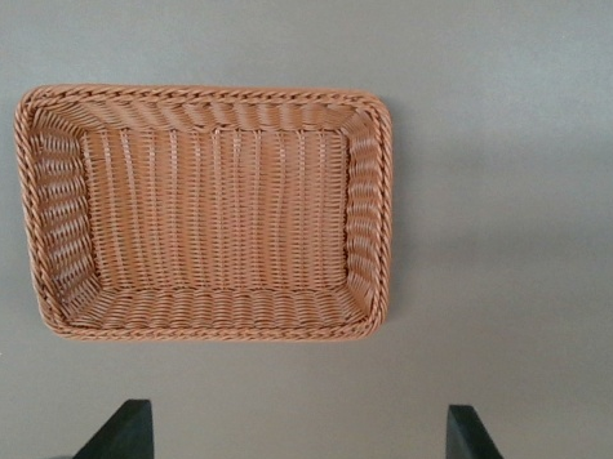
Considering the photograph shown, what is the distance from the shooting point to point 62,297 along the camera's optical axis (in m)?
0.514

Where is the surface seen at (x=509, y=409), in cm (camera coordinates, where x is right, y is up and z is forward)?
(24.8, -22.0, 59.2)

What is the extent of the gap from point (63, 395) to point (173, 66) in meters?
0.392

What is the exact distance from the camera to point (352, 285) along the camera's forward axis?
21.32 inches

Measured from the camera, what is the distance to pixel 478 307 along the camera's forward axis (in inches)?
22.32

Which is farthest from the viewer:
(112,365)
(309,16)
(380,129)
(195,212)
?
(112,365)

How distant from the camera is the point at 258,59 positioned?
515 mm

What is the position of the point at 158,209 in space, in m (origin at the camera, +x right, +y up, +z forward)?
(-0.157, 0.021, 0.541)

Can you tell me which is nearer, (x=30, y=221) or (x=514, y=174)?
(x=30, y=221)

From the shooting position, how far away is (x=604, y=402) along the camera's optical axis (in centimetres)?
59.1

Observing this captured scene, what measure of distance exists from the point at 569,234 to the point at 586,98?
14.9cm

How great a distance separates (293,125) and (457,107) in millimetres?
175

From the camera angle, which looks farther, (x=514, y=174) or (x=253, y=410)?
(x=253, y=410)

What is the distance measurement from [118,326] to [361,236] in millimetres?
266

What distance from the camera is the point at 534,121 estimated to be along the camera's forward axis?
0.527m

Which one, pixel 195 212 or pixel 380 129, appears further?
pixel 195 212

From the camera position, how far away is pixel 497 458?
0.379 ft

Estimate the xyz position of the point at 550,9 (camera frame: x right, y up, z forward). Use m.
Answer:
(0.252, 0.227, 0.506)

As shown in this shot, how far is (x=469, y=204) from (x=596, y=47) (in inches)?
8.27

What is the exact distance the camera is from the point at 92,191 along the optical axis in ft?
1.756

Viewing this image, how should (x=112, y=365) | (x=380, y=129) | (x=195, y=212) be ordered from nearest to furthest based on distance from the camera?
(x=380, y=129)
(x=195, y=212)
(x=112, y=365)

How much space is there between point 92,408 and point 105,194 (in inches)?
10.01

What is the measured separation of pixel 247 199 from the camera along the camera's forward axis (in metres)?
0.538
